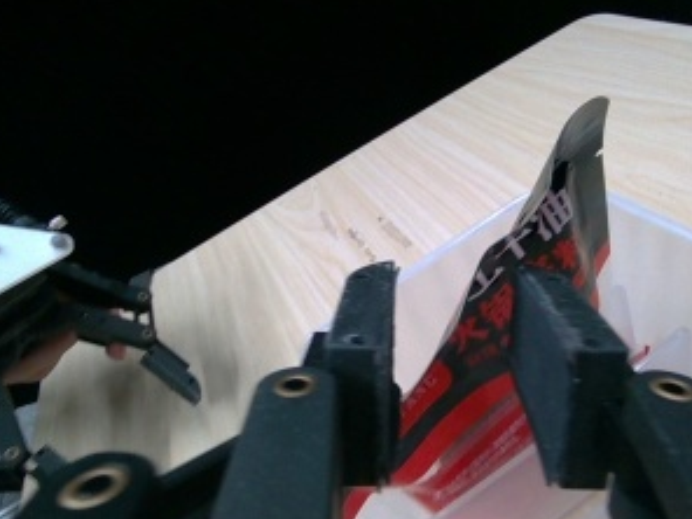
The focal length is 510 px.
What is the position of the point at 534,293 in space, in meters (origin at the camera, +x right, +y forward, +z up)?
(0.034, 0.088, -0.006)

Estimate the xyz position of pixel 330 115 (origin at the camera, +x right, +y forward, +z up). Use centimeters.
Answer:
(-2.8, 105.9, 29.6)

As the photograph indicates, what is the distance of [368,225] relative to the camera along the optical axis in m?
0.38

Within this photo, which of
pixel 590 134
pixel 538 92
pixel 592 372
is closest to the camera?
pixel 592 372

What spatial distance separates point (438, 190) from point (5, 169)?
0.86 metres

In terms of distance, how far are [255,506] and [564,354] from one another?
0.151 feet

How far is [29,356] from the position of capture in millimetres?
294

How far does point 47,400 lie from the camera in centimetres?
39.5

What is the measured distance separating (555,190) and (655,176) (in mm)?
229

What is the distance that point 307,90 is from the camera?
1.02 m

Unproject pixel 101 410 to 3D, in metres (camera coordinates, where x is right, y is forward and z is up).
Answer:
(-0.163, 0.359, -0.102)

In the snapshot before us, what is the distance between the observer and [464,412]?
0.14m

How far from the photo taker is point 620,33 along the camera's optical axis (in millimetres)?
422

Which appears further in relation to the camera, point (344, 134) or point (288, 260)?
point (344, 134)

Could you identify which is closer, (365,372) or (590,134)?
(365,372)

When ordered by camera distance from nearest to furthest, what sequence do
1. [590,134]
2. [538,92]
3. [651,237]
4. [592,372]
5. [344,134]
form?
[592,372], [590,134], [651,237], [538,92], [344,134]

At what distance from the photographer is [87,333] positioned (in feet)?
0.94

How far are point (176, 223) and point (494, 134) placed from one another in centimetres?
81.1

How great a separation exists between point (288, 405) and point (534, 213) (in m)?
0.07

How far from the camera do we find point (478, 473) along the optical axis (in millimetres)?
143

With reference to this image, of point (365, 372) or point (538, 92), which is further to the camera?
point (538, 92)

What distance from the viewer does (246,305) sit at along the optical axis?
37.2 centimetres

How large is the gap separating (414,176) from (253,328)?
0.551 feet
